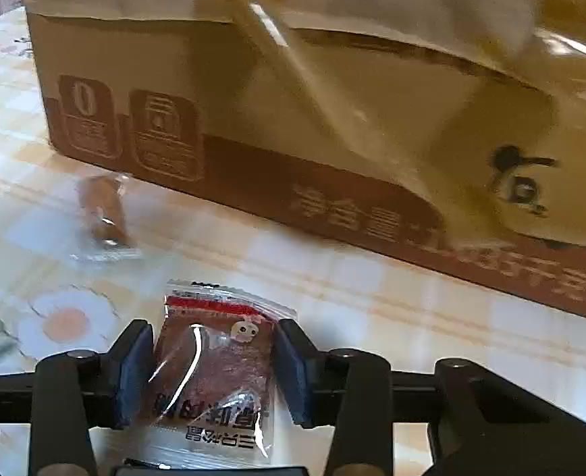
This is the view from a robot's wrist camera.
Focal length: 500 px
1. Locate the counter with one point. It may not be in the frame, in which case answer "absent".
418,344
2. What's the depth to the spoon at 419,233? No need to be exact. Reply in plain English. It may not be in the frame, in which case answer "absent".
absent
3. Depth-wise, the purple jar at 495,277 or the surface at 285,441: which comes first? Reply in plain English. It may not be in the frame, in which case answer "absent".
absent
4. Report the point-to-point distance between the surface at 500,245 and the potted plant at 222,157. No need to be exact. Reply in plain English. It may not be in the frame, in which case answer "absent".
absent
